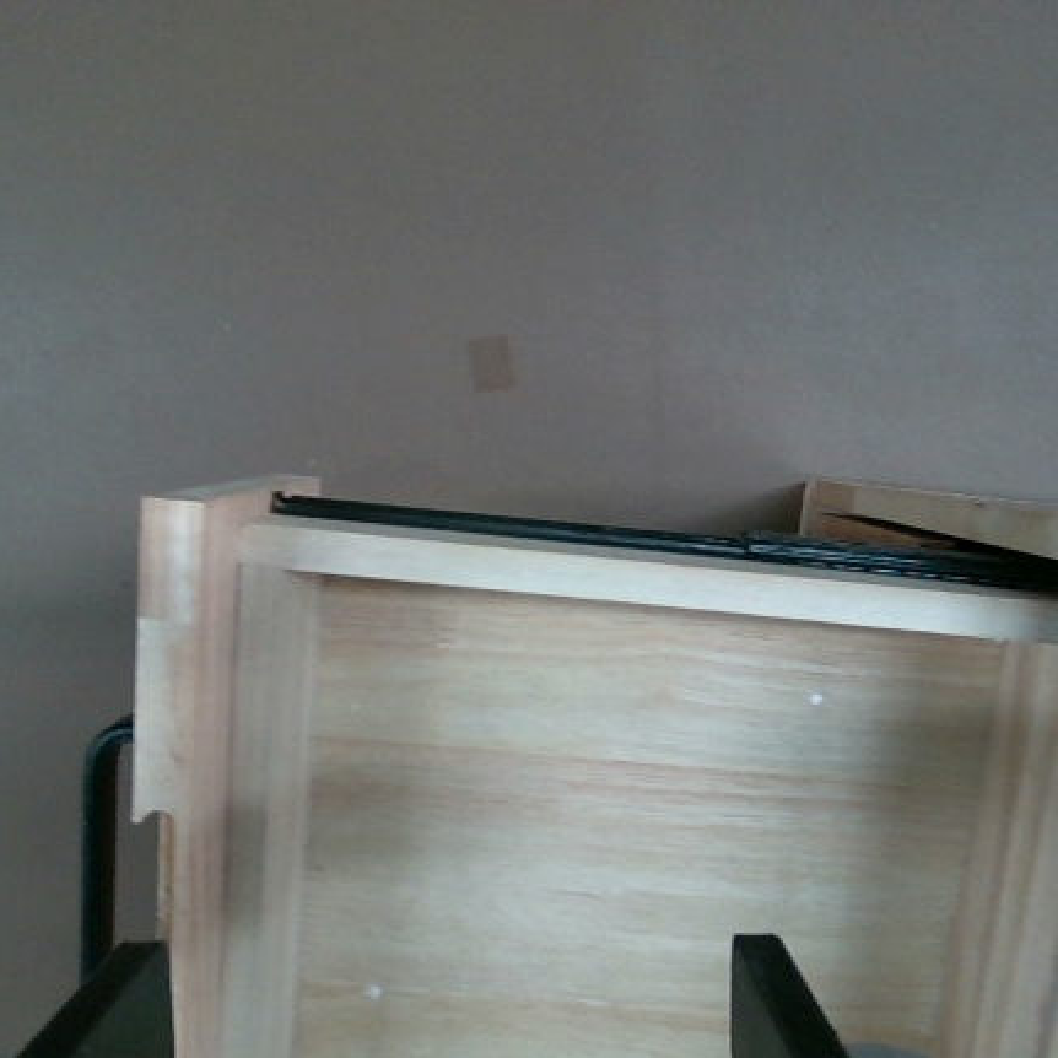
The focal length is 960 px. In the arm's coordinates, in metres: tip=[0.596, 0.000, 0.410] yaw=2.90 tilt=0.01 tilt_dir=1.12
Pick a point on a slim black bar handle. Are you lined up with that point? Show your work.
Slim black bar handle: pixel (96, 835)
Where the gripper would land: (481, 648)
Gap right in the image ≈ -0.127 m
Gap up in the image ≈ -0.050 m
Image right, in the arm's axes = (cos(yaw), sin(yaw)) = (cos(2.90), sin(2.90)) = (-0.971, 0.239)
Image up, in the arm's axes = (-sin(yaw), cos(yaw)) = (-0.239, -0.971)
Move = gap right × image right + gap up × image up = -0.127 × (-0.971, 0.239) + (-0.050) × (-0.239, -0.971) = (0.135, 0.018) m
Target = tip + move = (0.596, 0.000) + (0.135, 0.018) = (0.731, 0.018) m
Distance to move = √(0.135² + 0.018²) = 0.136 m
Lined up (within 0.02 m)? 0.136 ≥ 0.02, so no
